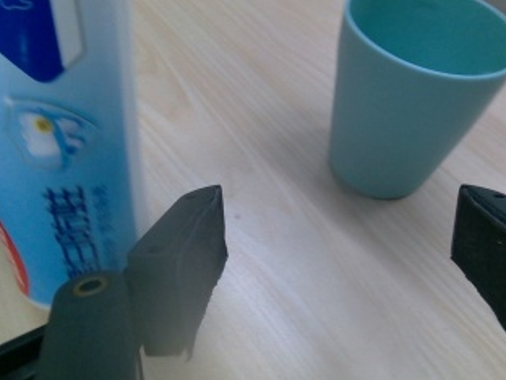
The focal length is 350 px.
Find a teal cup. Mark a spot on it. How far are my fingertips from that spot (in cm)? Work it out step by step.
Where the fingertips would meet: at (335, 207), depth ~ 11.2 cm
Teal cup: at (430, 46), depth ~ 21.3 cm
Ahead = object depth - fingertip depth = 21.3 - 11.2 = 10.1 cm
Right of the fingertips ~ 6.6 cm
Down from the fingertips ~ -9.1 cm
Straight-line distance = sqrt(ahead**2 + right**2 + down**2) = sqrt(10.1**2 + 6.6**2 + (-9.1)**2) = 15.1 cm
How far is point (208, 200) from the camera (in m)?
0.089
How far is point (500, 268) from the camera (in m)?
0.081
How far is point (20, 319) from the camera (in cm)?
16.2
